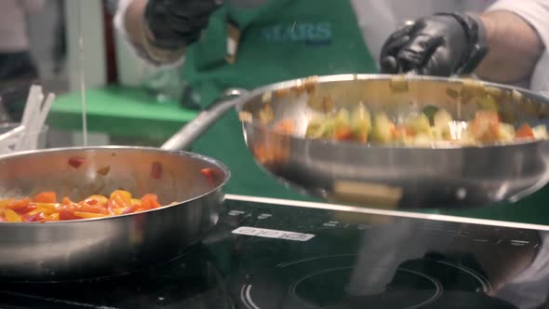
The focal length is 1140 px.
Estimate the distance between the camera and the frying pan handle.
Approximately 4.1 feet.
Estimate the distance between the camera and the black rubber glove near column 435, row 46.
Approximately 4.3 feet.
Estimate the distance between the camera and the green cutting board.
Approximately 6.3 feet.
Estimate the distance between the camera and the surface at column 409, row 65.
Approximately 4.2 feet.
Estimate the distance between the camera and the surface at column 289, row 256.
Approximately 3.7 feet.
Estimate the distance between the camera and the surface at column 421, row 27.
Approximately 4.4 feet.
Quick check: how far is the surface at column 255, row 213 from the frying pan handle near column 204, row 120?
Best guess: 0.4 feet.
The surface at column 255, row 213 is how far from the camera?
4.1 feet, roughly.
